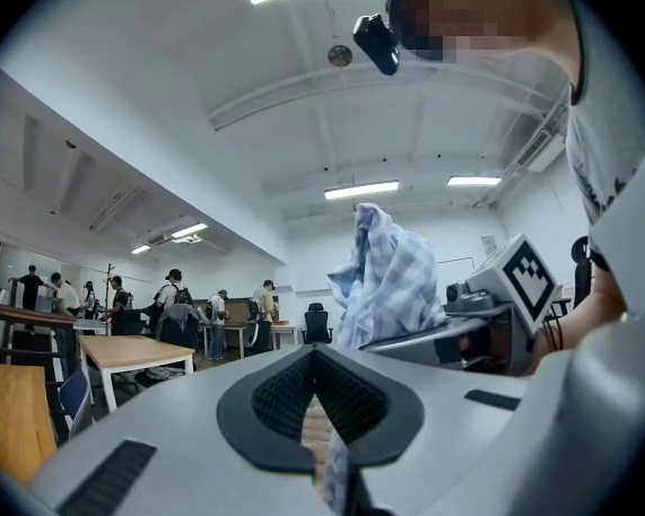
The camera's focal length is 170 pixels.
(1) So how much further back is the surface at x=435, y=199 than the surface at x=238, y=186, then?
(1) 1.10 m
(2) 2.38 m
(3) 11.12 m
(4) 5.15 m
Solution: (1) 1.10 m
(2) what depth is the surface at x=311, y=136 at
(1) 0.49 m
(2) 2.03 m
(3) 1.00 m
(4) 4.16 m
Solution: (2) 2.03 m
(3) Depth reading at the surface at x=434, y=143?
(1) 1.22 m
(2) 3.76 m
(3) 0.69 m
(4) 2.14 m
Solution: (4) 2.14 m
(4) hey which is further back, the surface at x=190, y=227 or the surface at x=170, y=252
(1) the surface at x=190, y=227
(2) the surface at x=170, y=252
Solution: (2) the surface at x=170, y=252
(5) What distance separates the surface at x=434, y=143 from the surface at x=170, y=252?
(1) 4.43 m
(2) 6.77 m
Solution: (2) 6.77 m
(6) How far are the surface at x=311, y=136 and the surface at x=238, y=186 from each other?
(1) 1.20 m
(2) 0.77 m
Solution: (1) 1.20 m
